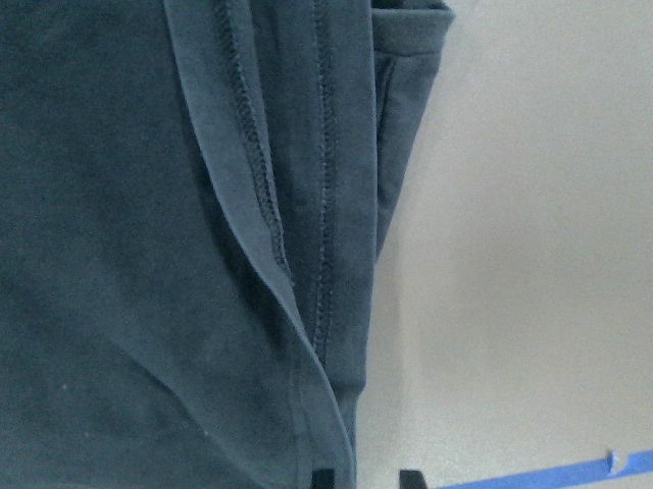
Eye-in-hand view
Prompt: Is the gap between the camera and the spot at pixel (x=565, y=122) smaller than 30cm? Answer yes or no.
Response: yes

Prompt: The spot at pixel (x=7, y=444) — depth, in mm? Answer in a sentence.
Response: In this image, the depth of the spot at pixel (x=7, y=444) is roughly 171mm.

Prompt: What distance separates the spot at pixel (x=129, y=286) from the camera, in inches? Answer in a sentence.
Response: The z-distance from the camera to the spot at pixel (x=129, y=286) is 6.9in.

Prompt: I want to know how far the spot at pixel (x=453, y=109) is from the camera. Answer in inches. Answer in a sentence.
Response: The camera is separated from the spot at pixel (x=453, y=109) by 7.6in.

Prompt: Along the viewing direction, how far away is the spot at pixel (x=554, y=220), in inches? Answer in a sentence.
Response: The distance from the camera to the spot at pixel (x=554, y=220) is 7.9in.

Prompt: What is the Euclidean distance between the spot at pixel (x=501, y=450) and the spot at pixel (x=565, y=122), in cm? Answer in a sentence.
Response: The distance from the spot at pixel (x=501, y=450) to the spot at pixel (x=565, y=122) is 14.3cm.

